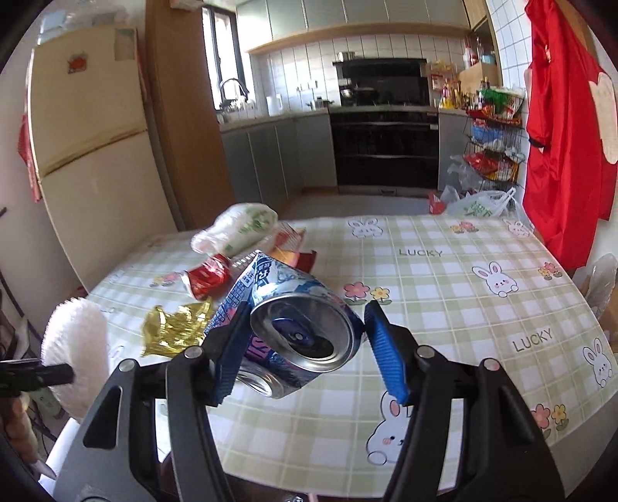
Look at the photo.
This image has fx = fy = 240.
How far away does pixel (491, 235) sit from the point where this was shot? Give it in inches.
17.9 in.
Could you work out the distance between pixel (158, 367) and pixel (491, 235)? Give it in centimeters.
roughly 63.6 cm
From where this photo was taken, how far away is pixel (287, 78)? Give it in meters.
The depth is 2.177 m.
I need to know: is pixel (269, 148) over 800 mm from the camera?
yes
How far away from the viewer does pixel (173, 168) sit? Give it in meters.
Depth: 0.800 m.
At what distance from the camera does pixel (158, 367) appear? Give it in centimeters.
The camera is 6.5 cm from pixel (158, 367).
